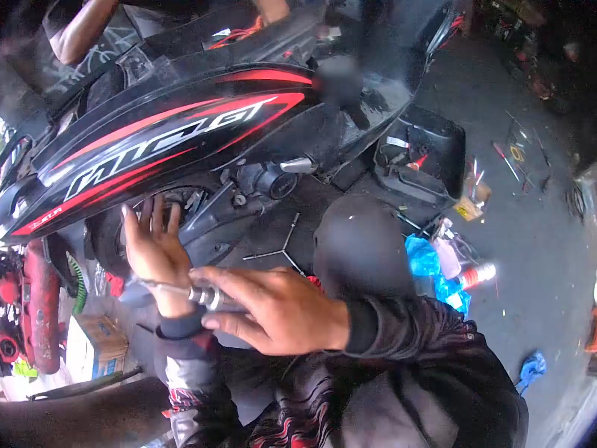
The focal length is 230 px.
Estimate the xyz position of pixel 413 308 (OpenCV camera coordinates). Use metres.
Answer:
(0.152, 0.109, 0.260)

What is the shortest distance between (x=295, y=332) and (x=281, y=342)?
0.63 inches

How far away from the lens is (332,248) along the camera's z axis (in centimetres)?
29.4

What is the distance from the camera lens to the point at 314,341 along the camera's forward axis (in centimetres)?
19.6

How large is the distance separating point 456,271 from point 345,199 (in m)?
0.645

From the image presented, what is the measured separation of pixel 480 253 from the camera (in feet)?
2.255

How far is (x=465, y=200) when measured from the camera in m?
0.693

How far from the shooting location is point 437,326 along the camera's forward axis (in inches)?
9.82

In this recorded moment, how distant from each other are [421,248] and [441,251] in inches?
3.42

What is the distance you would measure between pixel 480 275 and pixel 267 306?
0.841 metres

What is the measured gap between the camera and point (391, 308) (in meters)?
0.242

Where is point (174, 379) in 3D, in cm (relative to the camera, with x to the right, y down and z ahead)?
(-18.6, 23.2, 24.8)

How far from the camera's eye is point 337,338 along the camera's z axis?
0.682ft

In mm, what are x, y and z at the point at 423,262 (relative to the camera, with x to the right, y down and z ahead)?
(419, 124, 676)

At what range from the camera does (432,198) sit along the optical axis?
69.4cm

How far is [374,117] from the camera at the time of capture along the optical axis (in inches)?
24.19
